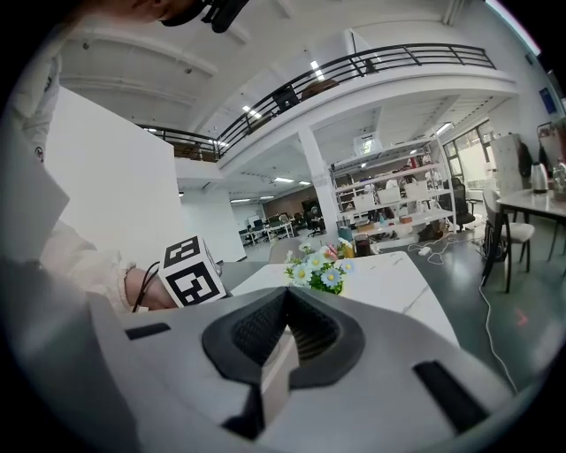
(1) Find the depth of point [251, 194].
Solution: about 5.98 m
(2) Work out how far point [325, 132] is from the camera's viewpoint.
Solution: about 2.73 m
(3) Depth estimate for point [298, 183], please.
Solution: about 5.96 m
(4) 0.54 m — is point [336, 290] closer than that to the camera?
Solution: yes
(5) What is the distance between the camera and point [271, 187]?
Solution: about 6.03 m
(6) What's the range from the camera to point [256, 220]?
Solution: about 6.33 m
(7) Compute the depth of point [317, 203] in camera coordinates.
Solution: about 6.38 m
